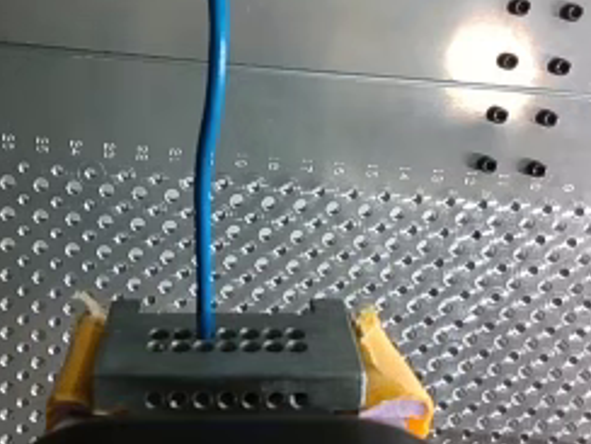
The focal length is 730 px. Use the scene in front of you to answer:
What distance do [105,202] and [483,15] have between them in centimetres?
24.5

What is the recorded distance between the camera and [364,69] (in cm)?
43.2

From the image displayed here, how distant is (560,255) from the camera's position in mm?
480

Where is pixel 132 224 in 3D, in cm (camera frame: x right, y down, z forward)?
(-10.1, 0.1, 44.4)

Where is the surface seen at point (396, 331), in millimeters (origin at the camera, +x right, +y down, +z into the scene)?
(65, 71, 484)

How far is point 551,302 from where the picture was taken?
0.49 metres

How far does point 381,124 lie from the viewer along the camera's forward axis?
0.44m

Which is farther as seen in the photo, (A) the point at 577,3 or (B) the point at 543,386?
(B) the point at 543,386

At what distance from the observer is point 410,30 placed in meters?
0.43

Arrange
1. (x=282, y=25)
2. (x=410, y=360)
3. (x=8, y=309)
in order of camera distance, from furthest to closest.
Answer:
(x=410, y=360)
(x=8, y=309)
(x=282, y=25)

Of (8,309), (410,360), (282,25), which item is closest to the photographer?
(282,25)

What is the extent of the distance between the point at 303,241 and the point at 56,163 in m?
0.16

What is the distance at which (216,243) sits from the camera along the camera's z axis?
45.3 centimetres

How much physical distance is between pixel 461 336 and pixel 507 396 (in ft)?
0.19

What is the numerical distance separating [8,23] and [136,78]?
0.256ft

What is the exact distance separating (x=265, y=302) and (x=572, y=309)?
0.647 ft

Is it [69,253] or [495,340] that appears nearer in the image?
[69,253]

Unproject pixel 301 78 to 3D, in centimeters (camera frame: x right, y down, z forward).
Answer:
(0.3, -8.3, 42.9)

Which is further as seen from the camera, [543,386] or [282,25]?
[543,386]

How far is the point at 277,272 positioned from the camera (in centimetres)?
46.3

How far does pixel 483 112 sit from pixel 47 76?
25.6 centimetres

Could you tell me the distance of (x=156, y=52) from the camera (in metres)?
0.42

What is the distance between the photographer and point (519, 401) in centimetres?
51.0
